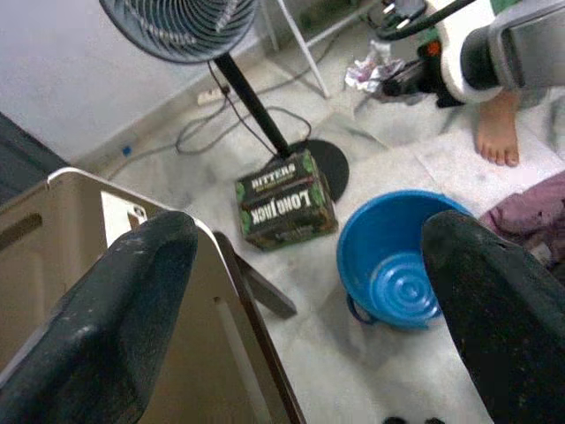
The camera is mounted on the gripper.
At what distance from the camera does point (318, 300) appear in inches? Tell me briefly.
Close to 36.1 inches.

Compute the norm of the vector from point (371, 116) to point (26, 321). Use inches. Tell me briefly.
They're about 41.9 inches apart.

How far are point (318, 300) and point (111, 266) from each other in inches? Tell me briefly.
About 34.9 inches.

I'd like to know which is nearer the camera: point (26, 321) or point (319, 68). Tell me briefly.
Point (26, 321) is closer to the camera.

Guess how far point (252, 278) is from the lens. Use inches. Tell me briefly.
Close to 27.4 inches.

